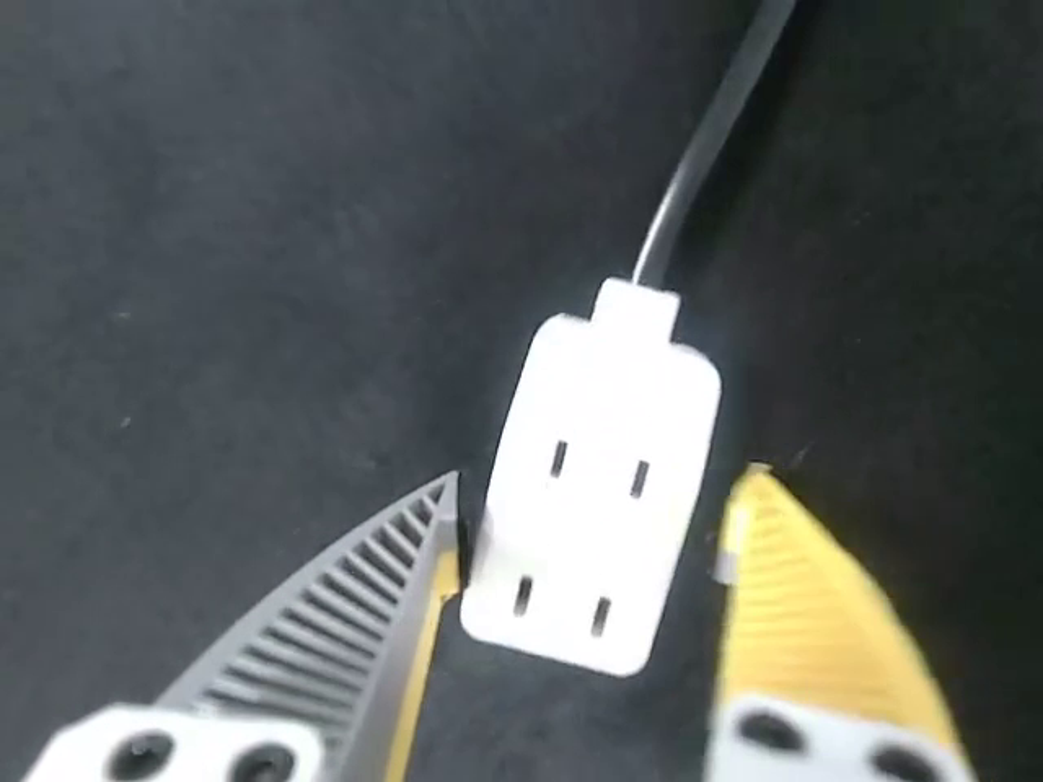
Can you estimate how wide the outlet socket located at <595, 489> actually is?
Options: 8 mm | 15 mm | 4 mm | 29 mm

29 mm

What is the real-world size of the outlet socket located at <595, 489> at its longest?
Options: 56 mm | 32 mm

56 mm

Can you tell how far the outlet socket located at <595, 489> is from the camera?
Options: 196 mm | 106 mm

106 mm

